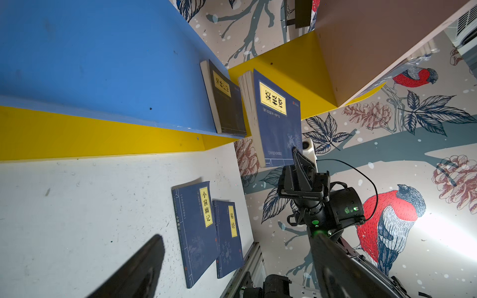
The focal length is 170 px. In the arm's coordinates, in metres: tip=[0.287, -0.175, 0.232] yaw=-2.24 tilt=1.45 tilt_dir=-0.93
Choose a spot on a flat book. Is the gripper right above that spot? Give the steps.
Flat book: pixel (226, 103)
Spot straight below the gripper: (17, 283)
Gap right in the image ≈ 0.072 m
Gap up in the image ≈ 0.293 m
Image right, in the arm's axes = (cos(yaw), sin(yaw)) = (cos(-2.24), sin(-2.24)) = (-0.620, -0.784)
Image up, in the arm's axes = (-sin(yaw), cos(yaw)) = (0.784, -0.620)
Move = gap right * image right + gap up * image up = 0.072 * (-0.620, -0.784) + 0.293 * (0.784, -0.620) = (0.185, -0.238) m
New position = tip + move = (0.287, -0.175) + (0.185, -0.238) = (0.472, -0.413) m
Distance to move = sqrt(0.185^2 + (-0.238)^2) = 0.301 m
Lined up (within 0.02 m)? 0.301 >= 0.02, so no
